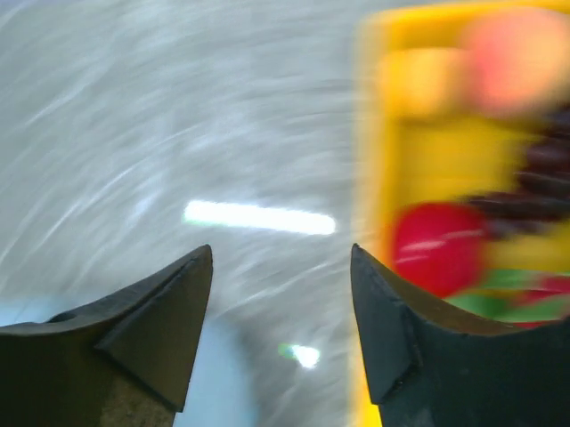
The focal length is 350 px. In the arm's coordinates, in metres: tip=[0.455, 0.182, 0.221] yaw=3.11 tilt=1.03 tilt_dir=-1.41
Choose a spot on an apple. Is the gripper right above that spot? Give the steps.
Apple: at (436, 245)
Going straight down, the gripper lands at: (351, 256)
Error right in the picture ~ 0.073 m
Error up in the picture ~ 0.007 m
Picture right, in the arm's axes = (cos(yaw), sin(yaw)) = (cos(3.11), sin(3.11)) = (-1.000, 0.032)
Picture up, in the arm's axes = (-sin(yaw), cos(yaw)) = (-0.032, -1.000)
Move = error right * picture right + error up * picture up = 0.073 * (-1.000, 0.032) + 0.007 * (-0.032, -1.000) = (-0.073, -0.005) m
New position = tip + move = (0.455, 0.182) + (-0.073, -0.005) = (0.382, 0.177) m
Length of the move = sqrt((-0.073)**2 + (-0.005)**2) = 0.073 m
Lined up (within 0.02 m)? 0.073 >= 0.02, so no
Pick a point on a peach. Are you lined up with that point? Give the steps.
Peach: at (512, 58)
Going straight down, the gripper lands at: (351, 256)
Error right in the picture ~ 0.131 m
Error up in the picture ~ 0.142 m
Picture right, in the arm's axes = (cos(yaw), sin(yaw)) = (cos(3.11), sin(3.11)) = (-1.000, 0.032)
Picture up, in the arm's axes = (-sin(yaw), cos(yaw)) = (-0.032, -1.000)
Move = error right * picture right + error up * picture up = 0.131 * (-1.000, 0.032) + 0.142 * (-0.032, -1.000) = (-0.136, -0.138) m
New position = tip + move = (0.455, 0.182) + (-0.136, -0.138) = (0.319, 0.044) m
Length of the move = sqrt((-0.136)**2 + (-0.138)**2) = 0.194 m
Lined up (within 0.02 m)? 0.194 >= 0.02, so no
